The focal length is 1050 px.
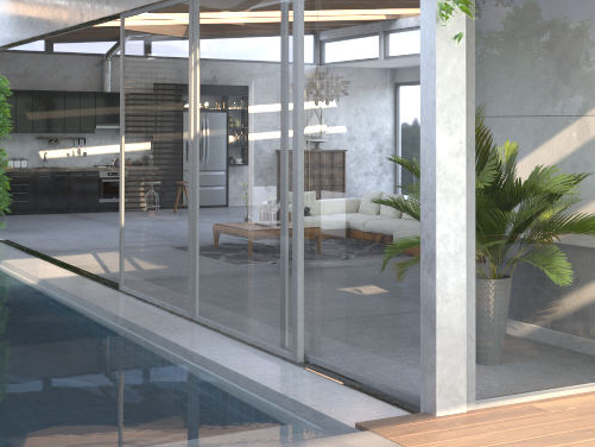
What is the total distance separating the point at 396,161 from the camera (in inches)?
247

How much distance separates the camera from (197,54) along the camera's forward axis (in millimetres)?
8630

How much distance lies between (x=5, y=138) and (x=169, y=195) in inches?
446

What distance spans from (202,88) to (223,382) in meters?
2.65

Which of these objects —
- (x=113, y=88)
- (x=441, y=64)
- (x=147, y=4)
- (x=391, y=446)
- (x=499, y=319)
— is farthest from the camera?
(x=113, y=88)

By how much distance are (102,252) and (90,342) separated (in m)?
5.49

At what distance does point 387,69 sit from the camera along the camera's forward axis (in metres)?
6.31

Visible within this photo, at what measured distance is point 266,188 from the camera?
25.0 ft

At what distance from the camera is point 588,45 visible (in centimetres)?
633

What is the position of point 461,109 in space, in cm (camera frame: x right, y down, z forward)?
(91, -63, 583)

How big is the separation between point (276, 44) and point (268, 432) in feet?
9.31

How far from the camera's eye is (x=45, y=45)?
19.9 m

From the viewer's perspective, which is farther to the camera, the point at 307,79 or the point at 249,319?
the point at 249,319

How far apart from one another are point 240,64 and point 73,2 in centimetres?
442

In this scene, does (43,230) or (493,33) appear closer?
(493,33)

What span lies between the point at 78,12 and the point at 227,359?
5.49 meters

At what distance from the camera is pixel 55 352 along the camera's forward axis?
7.93m

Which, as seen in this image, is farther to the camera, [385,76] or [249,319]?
[249,319]

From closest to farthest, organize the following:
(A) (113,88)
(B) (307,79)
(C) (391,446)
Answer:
1. (C) (391,446)
2. (B) (307,79)
3. (A) (113,88)

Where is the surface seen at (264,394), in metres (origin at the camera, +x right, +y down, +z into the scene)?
(-0.21, 1.07, 6.71)

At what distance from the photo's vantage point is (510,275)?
615cm

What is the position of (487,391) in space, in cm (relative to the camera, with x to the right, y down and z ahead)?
(110, 96, 613)

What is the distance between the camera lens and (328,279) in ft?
23.2
